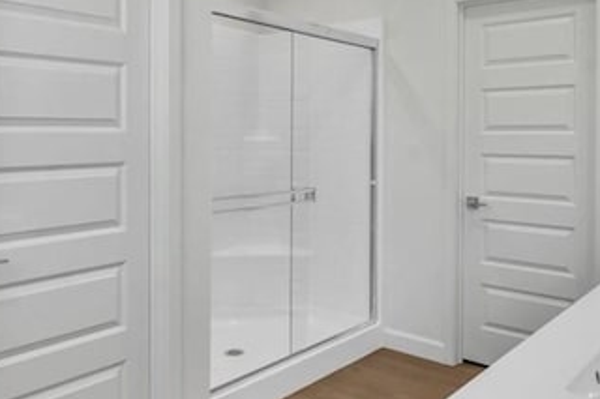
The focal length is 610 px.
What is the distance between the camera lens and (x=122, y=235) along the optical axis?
7.27 ft

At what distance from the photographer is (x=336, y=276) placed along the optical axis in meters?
3.74

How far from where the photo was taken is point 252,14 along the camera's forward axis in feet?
8.99

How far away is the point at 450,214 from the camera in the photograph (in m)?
3.46

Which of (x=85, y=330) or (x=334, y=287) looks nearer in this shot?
(x=85, y=330)

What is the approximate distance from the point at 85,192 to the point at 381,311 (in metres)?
2.23

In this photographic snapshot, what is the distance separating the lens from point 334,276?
147 inches

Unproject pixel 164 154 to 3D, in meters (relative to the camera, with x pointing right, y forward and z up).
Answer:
(-0.50, 2.24, 0.17)

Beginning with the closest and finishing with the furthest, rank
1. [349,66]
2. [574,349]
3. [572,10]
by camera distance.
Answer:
[574,349], [572,10], [349,66]

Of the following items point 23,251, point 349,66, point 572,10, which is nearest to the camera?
point 23,251

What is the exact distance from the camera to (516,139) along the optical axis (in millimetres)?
3261

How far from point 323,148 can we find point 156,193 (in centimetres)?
149

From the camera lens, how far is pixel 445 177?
11.3ft

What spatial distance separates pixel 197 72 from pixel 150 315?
939 mm

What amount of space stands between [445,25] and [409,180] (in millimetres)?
927

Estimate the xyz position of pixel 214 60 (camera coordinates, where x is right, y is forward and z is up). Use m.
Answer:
(-0.40, 2.77, 0.65)

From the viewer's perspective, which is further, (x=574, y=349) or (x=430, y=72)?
(x=430, y=72)

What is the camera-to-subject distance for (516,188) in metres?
3.29

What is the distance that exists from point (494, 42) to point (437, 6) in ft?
1.26

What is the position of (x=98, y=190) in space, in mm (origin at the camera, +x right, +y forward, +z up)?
(-703, 2127, 39)

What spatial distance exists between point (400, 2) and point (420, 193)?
115cm

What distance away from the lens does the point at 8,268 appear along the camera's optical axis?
193 centimetres

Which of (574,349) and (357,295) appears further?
(357,295)
